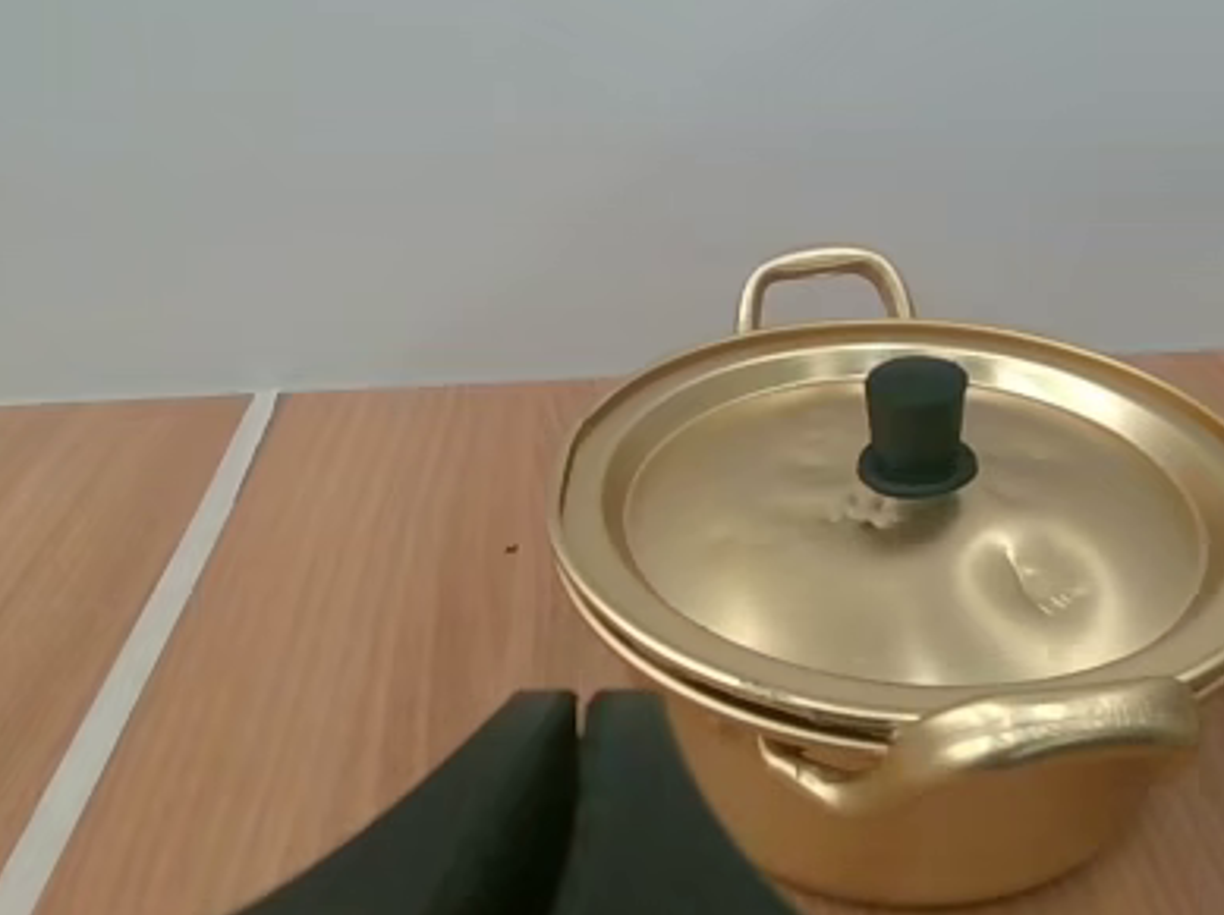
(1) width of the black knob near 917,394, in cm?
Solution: 2.1 cm
